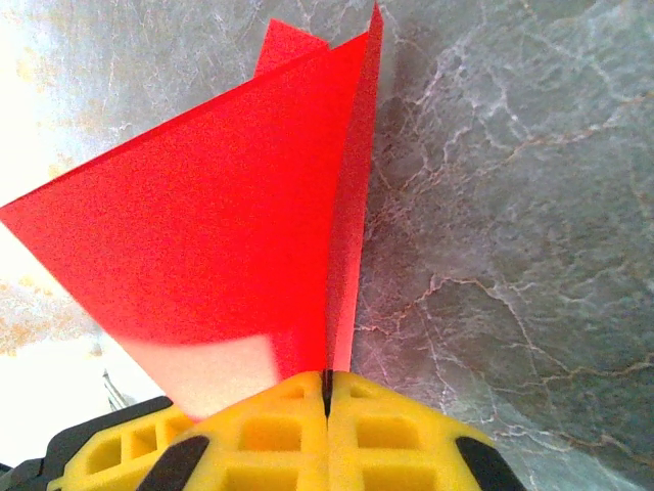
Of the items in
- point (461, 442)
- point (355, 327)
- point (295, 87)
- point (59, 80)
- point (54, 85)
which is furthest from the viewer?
point (54, 85)

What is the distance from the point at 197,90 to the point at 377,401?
136 millimetres

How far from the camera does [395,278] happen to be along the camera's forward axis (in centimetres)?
10.4

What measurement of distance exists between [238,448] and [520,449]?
6.5 centimetres

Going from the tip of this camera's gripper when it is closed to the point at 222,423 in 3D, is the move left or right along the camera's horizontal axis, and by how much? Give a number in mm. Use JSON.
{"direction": "left", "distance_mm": 19}

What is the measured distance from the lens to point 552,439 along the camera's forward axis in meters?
0.083

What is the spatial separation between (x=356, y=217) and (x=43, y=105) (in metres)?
0.460

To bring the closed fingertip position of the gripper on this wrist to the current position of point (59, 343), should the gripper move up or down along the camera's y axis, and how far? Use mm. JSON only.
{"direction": "down", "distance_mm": 114}

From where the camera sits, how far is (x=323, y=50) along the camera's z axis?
99 millimetres

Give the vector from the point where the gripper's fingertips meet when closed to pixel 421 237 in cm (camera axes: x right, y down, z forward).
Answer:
(2.1, -3.6, 0.2)

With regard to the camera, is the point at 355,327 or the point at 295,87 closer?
the point at 295,87

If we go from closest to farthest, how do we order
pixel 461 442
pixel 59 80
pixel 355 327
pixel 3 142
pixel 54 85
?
1. pixel 461 442
2. pixel 355 327
3. pixel 59 80
4. pixel 54 85
5. pixel 3 142

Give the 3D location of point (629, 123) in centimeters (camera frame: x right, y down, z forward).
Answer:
(4.5, -1.8, 6.0)

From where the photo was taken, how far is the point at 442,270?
0.093m

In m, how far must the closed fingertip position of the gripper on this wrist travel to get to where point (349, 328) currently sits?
0.024

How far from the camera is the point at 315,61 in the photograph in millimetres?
90

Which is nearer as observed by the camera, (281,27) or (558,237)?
(558,237)

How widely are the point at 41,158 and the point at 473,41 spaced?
2.006ft

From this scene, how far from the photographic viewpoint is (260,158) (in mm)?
94

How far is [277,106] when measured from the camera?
9.2 cm

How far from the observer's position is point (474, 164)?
8.0 cm

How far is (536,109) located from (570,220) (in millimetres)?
20

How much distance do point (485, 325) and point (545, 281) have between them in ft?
0.058

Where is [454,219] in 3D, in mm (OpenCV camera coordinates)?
(27, -5, 87)

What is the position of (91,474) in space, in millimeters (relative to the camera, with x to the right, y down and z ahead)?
(-74, 71, 122)

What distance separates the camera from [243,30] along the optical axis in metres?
0.125

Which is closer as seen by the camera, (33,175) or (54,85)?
(54,85)
